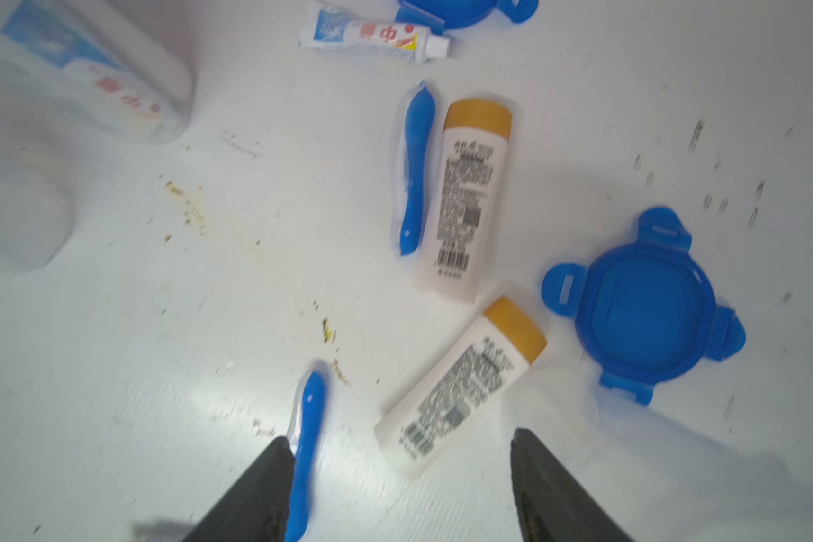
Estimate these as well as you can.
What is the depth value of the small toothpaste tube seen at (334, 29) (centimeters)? 22.1 centimeters
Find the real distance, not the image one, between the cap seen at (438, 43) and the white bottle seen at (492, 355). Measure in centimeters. 19.0 centimeters
